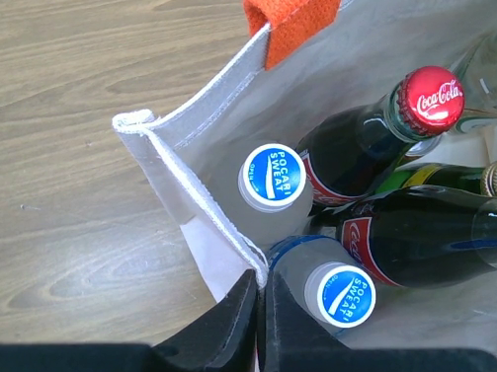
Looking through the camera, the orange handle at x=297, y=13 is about 132 mm away.
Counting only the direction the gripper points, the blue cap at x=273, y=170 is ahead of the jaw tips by 53 mm.
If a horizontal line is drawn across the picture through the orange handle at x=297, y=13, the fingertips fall below it.
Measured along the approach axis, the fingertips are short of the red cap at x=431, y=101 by 55 mm.
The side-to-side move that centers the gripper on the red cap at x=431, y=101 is 66 mm to the right.
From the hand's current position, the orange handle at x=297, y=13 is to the right.
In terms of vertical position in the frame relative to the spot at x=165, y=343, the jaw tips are further up.
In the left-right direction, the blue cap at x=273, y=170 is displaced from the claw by 4 mm to the right.
